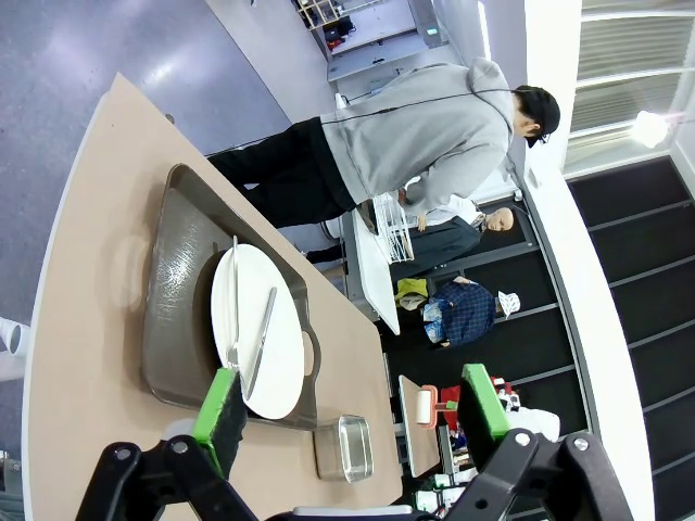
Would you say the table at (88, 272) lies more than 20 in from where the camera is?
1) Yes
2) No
2) No
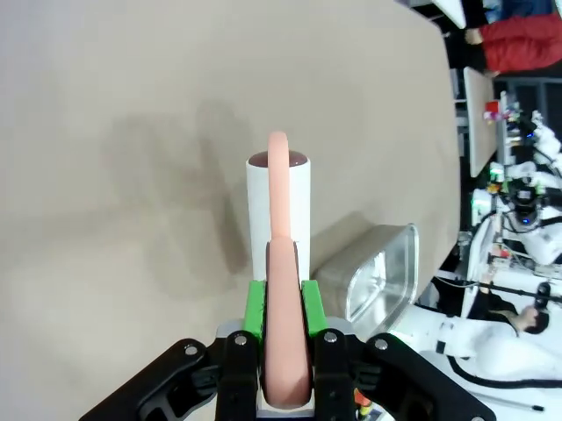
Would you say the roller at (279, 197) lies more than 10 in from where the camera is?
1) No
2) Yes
1) No
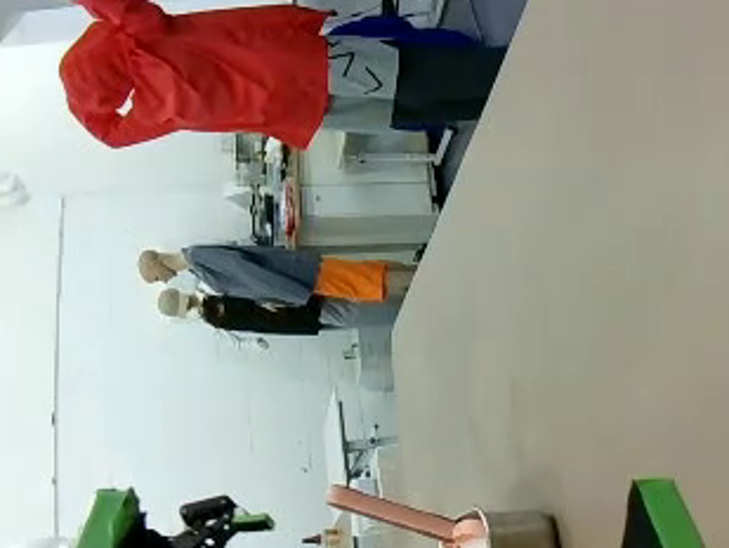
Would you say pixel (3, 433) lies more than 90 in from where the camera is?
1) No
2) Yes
2) Yes
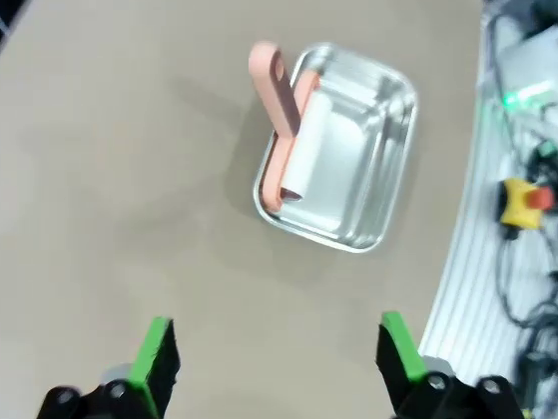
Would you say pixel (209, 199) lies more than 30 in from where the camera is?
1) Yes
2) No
2) No
